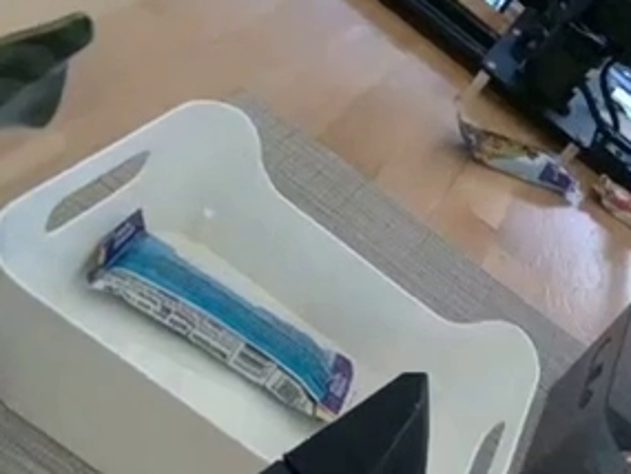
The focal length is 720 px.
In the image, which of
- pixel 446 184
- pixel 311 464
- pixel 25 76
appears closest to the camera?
pixel 311 464

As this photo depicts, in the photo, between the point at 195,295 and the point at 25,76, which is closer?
the point at 25,76

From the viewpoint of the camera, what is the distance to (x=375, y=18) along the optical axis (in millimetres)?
645

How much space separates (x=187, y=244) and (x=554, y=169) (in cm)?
34.6

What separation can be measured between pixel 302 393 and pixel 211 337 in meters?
0.047

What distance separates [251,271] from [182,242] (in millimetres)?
36

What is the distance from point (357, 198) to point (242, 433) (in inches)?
7.72

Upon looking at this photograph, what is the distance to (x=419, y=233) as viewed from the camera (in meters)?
0.478

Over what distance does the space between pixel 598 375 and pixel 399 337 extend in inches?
4.45

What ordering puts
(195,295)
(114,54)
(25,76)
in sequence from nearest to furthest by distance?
1. (25,76)
2. (195,295)
3. (114,54)

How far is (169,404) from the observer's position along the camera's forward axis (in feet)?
0.766

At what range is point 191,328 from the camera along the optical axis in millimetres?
330

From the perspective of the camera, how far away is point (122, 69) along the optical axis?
1.484ft

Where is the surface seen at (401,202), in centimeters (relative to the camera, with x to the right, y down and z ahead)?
(6.0, -2.3, 49.2)

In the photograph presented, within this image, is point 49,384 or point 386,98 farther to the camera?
point 386,98

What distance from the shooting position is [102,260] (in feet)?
1.087

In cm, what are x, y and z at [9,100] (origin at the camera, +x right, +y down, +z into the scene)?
(-3.7, -1.7, 10.0)

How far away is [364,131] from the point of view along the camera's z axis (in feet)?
1.721

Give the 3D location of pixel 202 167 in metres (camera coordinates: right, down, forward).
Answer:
(-0.050, -0.032, 0.351)

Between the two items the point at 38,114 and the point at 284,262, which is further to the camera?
the point at 284,262

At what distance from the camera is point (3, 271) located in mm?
235

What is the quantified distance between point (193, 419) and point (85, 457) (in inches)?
3.11

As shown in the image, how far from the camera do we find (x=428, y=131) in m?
0.565
